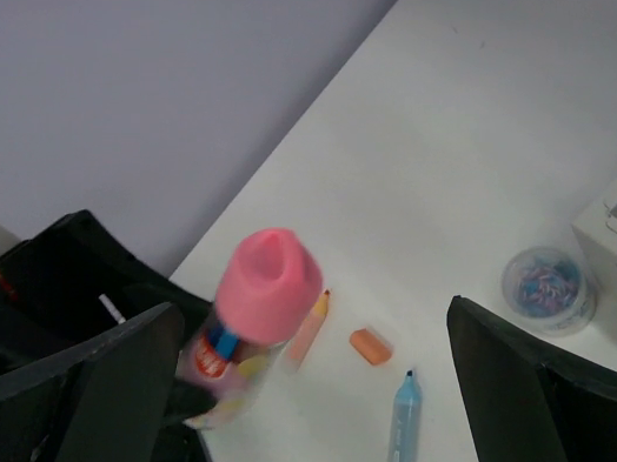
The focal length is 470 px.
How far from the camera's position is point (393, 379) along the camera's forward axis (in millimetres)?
433

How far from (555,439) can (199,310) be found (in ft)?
0.73

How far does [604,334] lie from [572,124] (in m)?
0.20

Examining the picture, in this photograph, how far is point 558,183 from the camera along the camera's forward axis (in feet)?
1.34

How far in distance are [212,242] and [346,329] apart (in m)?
0.29

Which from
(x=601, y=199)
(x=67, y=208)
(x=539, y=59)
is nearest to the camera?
(x=601, y=199)

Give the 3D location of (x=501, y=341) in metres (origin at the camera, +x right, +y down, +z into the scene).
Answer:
(0.044, 0.025, 0.102)

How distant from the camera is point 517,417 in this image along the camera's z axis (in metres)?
0.09

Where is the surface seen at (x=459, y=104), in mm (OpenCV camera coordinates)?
(168, -141, 512)

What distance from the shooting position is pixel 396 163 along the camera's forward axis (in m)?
0.54

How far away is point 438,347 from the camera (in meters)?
0.42

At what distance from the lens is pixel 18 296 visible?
24.0cm

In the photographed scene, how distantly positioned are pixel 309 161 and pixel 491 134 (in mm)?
247

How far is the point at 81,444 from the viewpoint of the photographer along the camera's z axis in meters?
0.09

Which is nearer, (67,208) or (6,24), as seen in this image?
(6,24)

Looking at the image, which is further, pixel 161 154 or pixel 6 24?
pixel 161 154

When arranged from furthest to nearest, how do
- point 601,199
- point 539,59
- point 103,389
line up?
point 539,59
point 601,199
point 103,389

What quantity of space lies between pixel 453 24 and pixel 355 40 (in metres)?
0.16

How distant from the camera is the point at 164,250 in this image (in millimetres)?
745

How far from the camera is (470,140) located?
1.591 ft

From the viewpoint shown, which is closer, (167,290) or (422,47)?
(167,290)

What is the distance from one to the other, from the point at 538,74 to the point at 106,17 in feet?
1.54

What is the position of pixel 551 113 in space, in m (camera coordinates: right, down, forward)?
(0.234, -0.113, 0.439)
